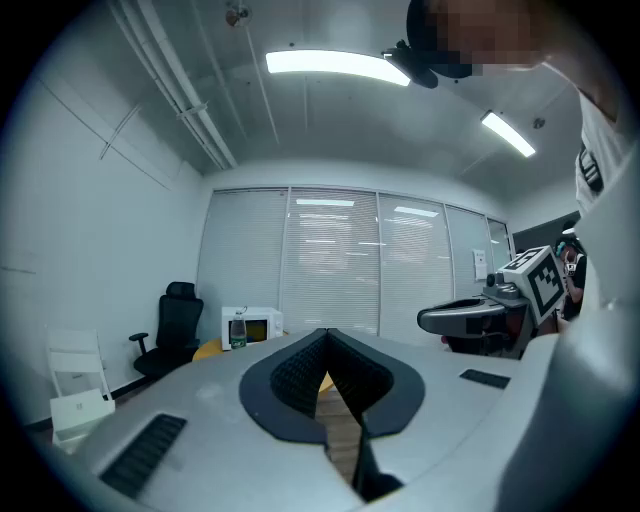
Looking at pixel (233, 354) and pixel (229, 174), the one further back is pixel (229, 174).
The segment joining the closed white blinds located at (330, 260) and pixel (312, 164) has a length of 129 cm.
From pixel (229, 174) to pixel (248, 321) it is 193 cm.
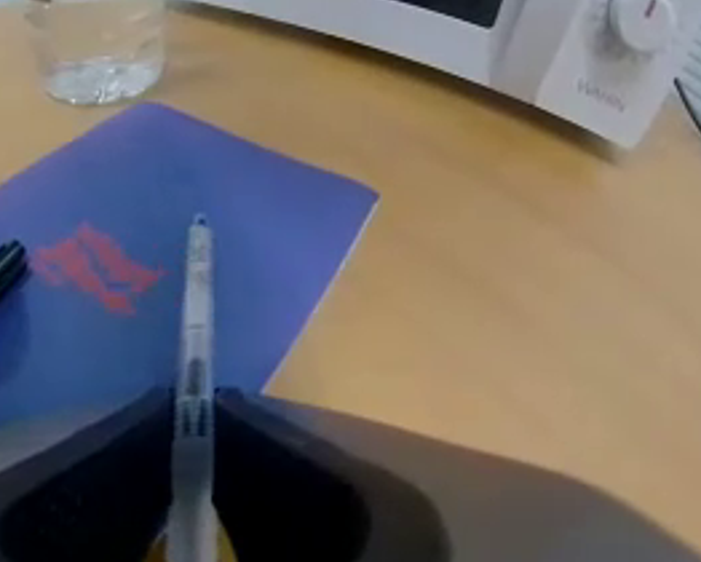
The segment joining pixel (250, 322) and the blue notebook located at (242, 210) has a length of 5 cm.
From pixel (25, 121) to pixel (498, 164) it is 28 cm.
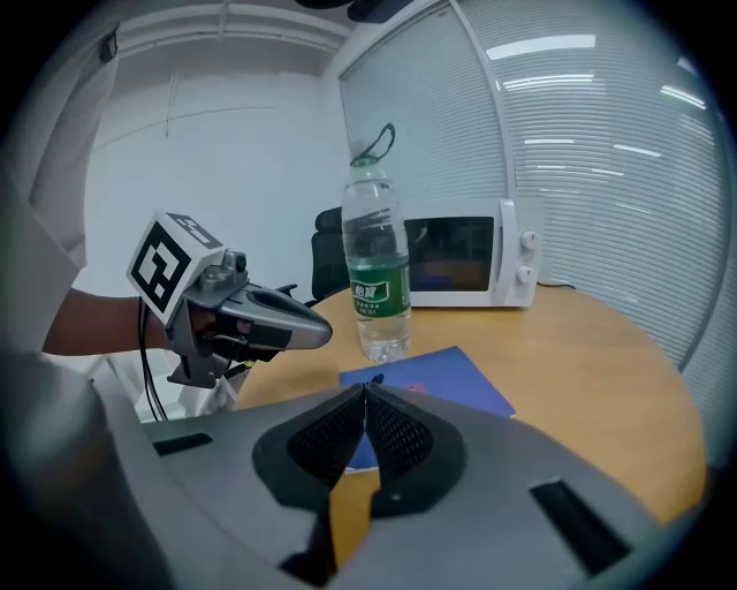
The segment joining pixel (499, 296) and the notebook located at (443, 379) has a length of 25 cm.
From pixel (290, 157) to pixel (434, 224) it is 139 cm.
